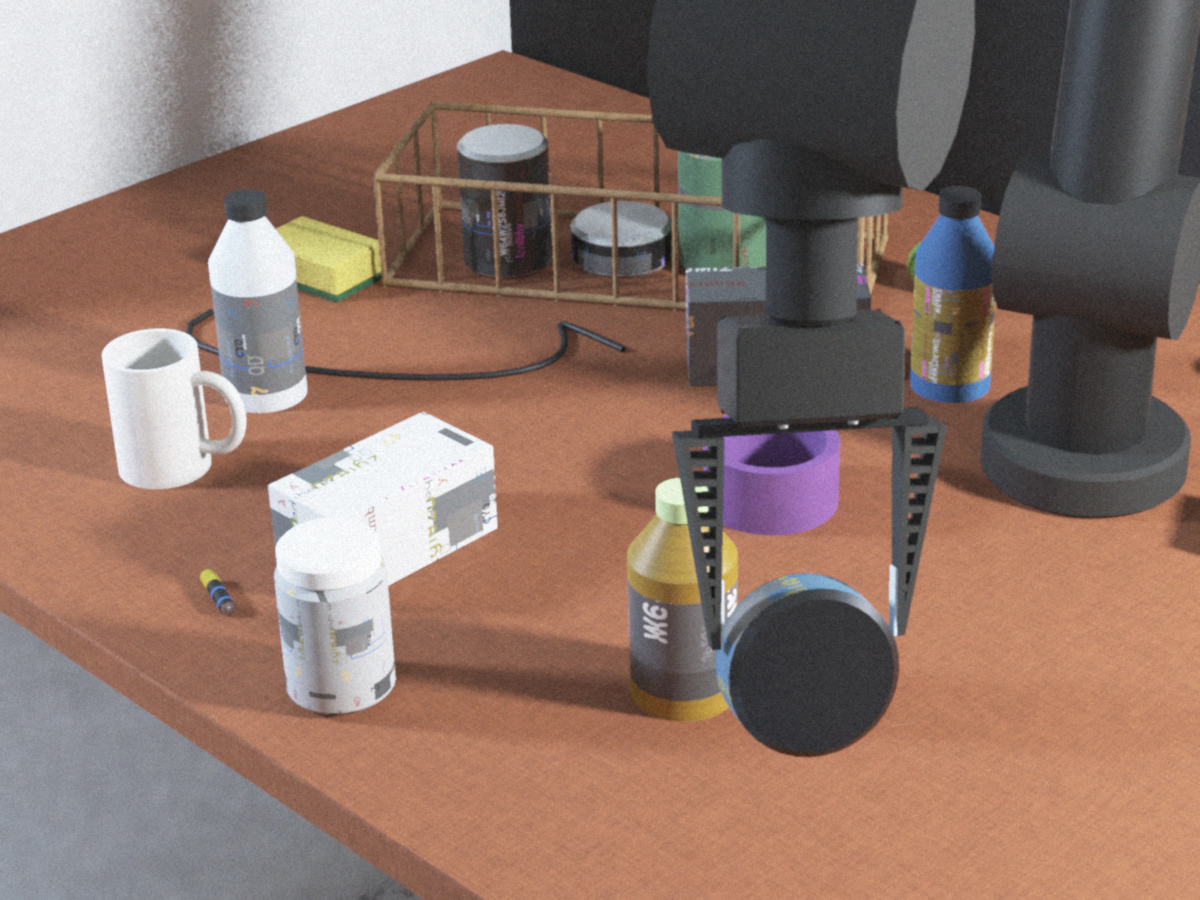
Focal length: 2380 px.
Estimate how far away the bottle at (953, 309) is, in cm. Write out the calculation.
Actual size ≈ 16.1 cm
Opposite edges: (949, 402), (959, 186)
Apparent size = sqrt((959 - 949)^2 + (402 - 186)^2) = 216 px
Depth = focal length * actual size / apparent size = 2380 * 16.1 / 216 = 177.4 cm
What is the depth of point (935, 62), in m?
1.06
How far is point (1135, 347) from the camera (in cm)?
158.3
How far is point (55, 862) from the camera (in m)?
2.37
